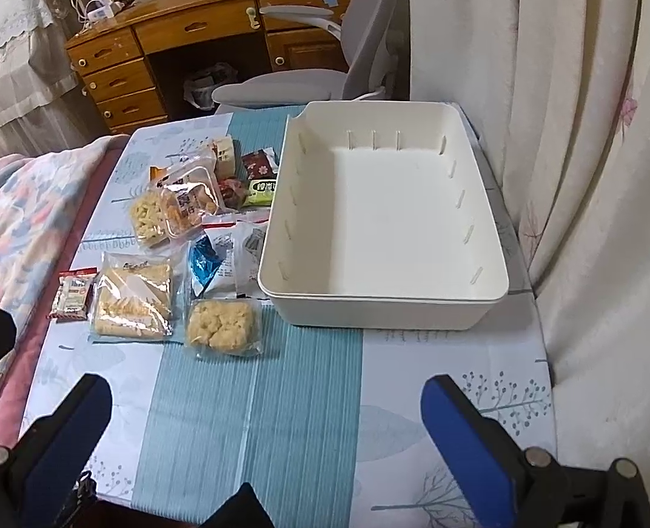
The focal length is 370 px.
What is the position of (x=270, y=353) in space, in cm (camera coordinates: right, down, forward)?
(-5.9, 9.9, 39.9)

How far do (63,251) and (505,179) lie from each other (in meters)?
0.870

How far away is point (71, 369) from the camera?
1.279 feet

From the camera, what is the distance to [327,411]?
14.18 inches

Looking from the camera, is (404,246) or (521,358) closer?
(521,358)

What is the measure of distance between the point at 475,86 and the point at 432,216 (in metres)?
0.283

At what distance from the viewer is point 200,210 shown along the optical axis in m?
0.450

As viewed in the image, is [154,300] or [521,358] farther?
[154,300]

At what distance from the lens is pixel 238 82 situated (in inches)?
68.02

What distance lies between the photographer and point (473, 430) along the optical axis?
87 mm

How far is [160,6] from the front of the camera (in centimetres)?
108.8

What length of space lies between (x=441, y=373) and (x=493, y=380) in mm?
62

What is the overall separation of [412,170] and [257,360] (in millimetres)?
354

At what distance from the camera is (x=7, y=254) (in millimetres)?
666

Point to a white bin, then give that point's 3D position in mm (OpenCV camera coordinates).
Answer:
(386,304), at (58, 37, 340)

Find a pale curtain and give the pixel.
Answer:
(598, 93)

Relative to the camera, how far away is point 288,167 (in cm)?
46.7

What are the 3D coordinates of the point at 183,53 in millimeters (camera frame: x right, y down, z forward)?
(-655, -1048, 1509)
